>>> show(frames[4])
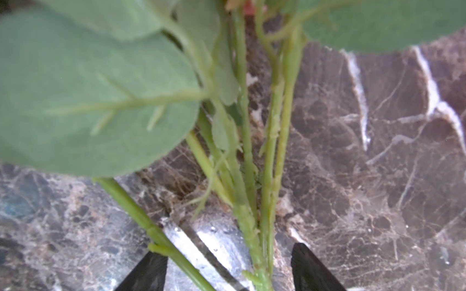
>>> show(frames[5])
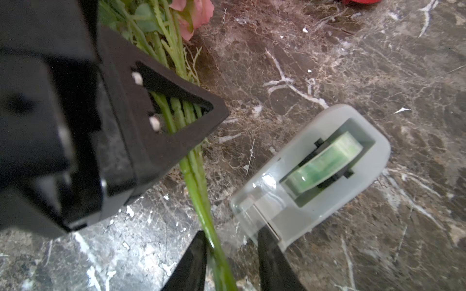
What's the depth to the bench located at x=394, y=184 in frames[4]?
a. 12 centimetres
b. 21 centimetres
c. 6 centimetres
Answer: a
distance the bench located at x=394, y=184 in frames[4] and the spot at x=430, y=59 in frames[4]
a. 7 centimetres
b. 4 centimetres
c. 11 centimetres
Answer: a
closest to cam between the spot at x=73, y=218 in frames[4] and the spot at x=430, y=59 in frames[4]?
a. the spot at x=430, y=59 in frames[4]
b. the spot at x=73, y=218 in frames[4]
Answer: b
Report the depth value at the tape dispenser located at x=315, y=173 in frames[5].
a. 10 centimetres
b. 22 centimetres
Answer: a
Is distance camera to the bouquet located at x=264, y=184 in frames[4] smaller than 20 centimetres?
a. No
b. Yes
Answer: b
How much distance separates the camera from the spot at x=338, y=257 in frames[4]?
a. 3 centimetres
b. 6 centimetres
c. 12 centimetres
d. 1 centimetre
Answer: c
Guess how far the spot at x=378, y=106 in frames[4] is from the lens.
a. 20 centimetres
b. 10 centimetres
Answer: b
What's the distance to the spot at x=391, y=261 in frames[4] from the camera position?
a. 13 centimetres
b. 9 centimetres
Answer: a
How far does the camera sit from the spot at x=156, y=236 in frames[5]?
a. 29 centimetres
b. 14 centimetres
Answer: b
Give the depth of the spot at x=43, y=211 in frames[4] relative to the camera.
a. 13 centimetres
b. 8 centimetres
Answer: b
